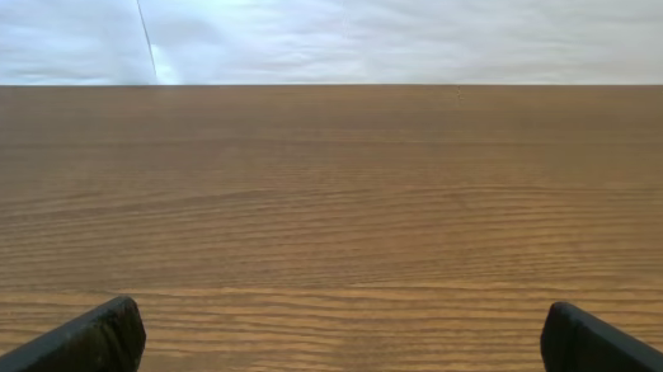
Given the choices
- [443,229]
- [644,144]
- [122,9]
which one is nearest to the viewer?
[443,229]

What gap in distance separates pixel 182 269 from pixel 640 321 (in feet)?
1.12

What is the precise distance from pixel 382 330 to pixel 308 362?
5.5cm

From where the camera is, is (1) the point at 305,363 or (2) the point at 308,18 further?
(2) the point at 308,18

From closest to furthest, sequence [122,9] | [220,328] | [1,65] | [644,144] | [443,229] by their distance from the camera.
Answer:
[220,328], [443,229], [644,144], [122,9], [1,65]

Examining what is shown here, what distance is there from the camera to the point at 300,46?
58.1cm

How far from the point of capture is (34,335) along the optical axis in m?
0.28

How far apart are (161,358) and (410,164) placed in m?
0.30

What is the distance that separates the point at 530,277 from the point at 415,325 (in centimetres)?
10.7

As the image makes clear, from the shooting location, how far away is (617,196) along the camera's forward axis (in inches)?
15.96

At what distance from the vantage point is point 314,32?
1.865 feet

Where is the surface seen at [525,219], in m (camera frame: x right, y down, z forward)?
(0.179, 0.031, 0.377)

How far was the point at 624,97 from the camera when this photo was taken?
0.59 metres

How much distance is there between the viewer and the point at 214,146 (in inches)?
18.66

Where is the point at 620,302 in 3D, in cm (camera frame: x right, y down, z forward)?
(21.7, 8.8, 30.0)

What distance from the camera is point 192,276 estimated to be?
0.32 meters

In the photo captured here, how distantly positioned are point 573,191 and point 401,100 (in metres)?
0.25

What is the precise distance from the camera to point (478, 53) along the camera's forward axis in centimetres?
58.8

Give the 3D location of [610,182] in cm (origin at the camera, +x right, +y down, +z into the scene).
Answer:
(29.2, -0.4, 42.3)

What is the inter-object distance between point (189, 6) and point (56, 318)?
41.6cm

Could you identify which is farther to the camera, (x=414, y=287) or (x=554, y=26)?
(x=554, y=26)

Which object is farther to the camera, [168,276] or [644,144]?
[644,144]

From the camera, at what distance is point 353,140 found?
19.15 inches
